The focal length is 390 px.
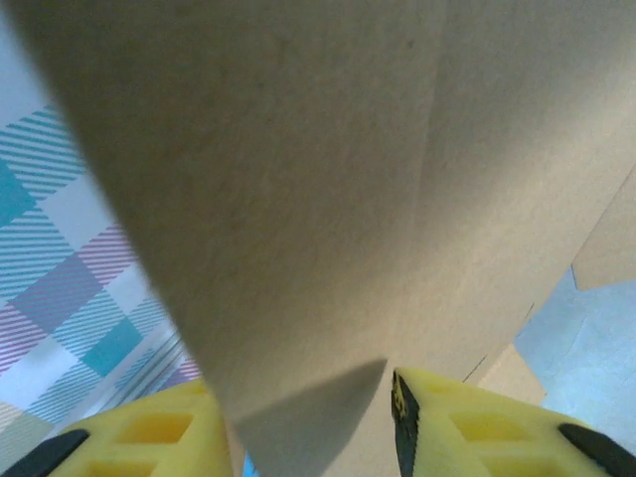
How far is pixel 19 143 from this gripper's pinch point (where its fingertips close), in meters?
0.418

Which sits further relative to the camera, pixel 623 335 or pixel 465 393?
pixel 623 335

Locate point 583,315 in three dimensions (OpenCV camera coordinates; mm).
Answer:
(287, 80, 410)

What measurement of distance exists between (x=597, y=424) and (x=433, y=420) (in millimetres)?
620

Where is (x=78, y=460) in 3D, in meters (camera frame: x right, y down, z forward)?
(-0.035, 0.033, 0.057)

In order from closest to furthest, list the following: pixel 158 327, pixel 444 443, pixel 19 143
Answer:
pixel 444 443
pixel 19 143
pixel 158 327

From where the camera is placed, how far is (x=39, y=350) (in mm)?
509

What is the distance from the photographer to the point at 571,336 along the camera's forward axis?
0.440 metres

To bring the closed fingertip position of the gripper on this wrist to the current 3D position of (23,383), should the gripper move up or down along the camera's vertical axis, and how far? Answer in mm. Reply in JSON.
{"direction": "down", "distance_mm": 155}

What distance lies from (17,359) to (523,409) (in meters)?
0.597

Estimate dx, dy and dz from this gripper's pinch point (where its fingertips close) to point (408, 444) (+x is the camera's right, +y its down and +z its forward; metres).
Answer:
(0.018, 0.006, -0.014)

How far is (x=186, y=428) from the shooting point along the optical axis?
0.223 feet

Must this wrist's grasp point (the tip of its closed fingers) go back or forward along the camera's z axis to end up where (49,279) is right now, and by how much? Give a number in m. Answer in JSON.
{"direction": "forward", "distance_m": 0.379}

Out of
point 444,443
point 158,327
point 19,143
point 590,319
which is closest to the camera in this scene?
point 444,443

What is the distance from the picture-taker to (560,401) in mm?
531

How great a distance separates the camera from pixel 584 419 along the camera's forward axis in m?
0.529

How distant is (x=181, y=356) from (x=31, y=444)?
259 millimetres

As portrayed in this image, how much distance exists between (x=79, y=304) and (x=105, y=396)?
23.9cm

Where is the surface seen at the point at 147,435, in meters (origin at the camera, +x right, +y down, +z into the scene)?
(-0.031, 0.036, 0.072)

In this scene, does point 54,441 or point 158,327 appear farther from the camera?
point 158,327

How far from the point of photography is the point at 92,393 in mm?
645

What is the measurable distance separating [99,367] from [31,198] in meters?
0.338

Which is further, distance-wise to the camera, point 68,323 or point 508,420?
point 68,323

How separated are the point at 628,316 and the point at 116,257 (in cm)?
61.2

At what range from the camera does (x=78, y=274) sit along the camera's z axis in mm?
504

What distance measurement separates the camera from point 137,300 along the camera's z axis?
0.631 metres

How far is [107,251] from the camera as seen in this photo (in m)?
0.530
